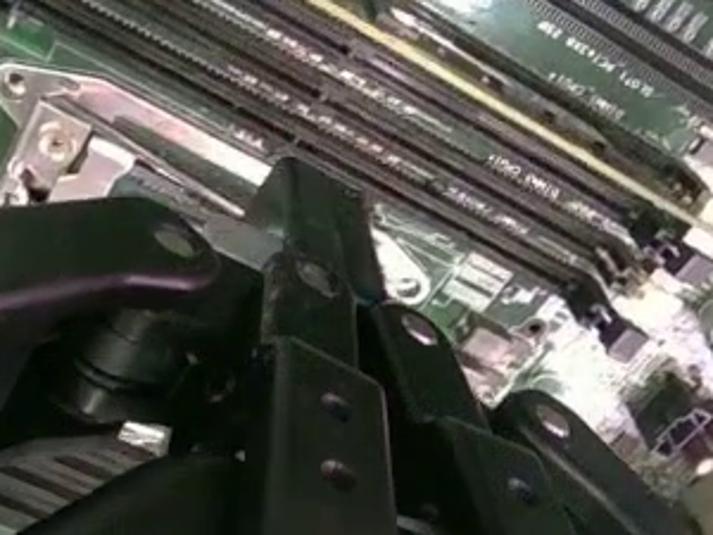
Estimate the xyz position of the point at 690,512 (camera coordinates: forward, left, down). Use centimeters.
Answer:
(25.1, -8.4, 6.2)

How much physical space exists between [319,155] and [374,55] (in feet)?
0.077

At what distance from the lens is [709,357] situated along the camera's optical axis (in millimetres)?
234

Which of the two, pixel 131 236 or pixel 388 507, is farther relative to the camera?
pixel 131 236

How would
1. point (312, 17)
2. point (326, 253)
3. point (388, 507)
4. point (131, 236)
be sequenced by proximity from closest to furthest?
point (388, 507)
point (131, 236)
point (326, 253)
point (312, 17)

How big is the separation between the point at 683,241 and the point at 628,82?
1.33 inches

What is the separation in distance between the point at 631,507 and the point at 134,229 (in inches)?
2.63

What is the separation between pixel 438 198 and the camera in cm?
20.0

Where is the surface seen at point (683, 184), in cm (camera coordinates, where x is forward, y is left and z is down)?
(19.8, -6.5, -1.7)

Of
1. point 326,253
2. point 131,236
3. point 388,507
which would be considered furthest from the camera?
point 326,253

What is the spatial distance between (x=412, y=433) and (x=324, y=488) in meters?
0.028

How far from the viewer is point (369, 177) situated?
19.8 cm

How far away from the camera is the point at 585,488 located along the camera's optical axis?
0.378 feet

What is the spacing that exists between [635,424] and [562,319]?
38 millimetres

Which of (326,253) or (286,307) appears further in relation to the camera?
(326,253)

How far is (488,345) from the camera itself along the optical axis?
8.56 inches

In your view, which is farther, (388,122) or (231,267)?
(388,122)

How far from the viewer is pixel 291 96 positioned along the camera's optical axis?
186 mm

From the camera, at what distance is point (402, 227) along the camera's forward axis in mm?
207

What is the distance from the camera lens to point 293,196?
145 millimetres

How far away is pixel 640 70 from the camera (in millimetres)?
186

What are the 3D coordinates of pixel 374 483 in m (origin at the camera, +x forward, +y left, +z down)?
(0.087, -0.001, 0.020)

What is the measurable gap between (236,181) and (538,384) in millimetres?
89
